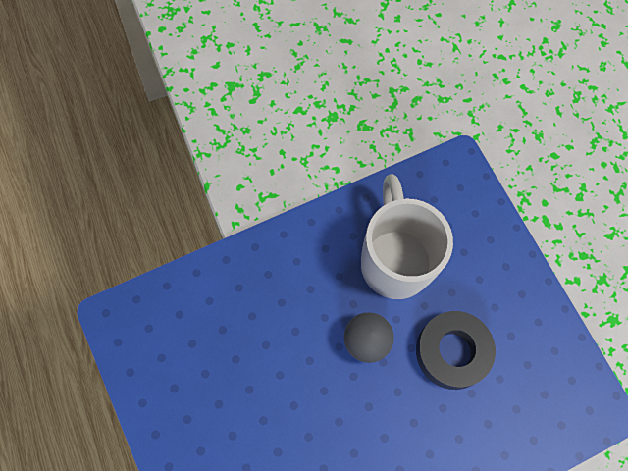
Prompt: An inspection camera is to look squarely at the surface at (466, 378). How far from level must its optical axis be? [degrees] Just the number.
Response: 90

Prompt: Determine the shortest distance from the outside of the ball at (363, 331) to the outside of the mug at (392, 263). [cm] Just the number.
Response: 2.1

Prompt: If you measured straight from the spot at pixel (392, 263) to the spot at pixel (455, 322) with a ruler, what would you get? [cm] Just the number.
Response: 7.7

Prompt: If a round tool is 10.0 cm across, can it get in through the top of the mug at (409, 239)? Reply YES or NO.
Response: NO.

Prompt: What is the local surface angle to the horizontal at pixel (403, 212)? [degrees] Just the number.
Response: 89

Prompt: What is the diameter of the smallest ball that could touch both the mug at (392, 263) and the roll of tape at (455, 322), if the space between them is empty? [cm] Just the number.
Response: 2.6

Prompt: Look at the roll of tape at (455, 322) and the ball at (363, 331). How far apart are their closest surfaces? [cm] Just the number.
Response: 2.3

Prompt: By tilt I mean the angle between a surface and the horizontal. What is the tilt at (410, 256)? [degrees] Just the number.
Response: 0

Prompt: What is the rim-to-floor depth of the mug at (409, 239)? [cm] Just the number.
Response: 6.5

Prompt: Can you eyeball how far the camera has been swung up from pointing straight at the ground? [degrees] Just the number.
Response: 19

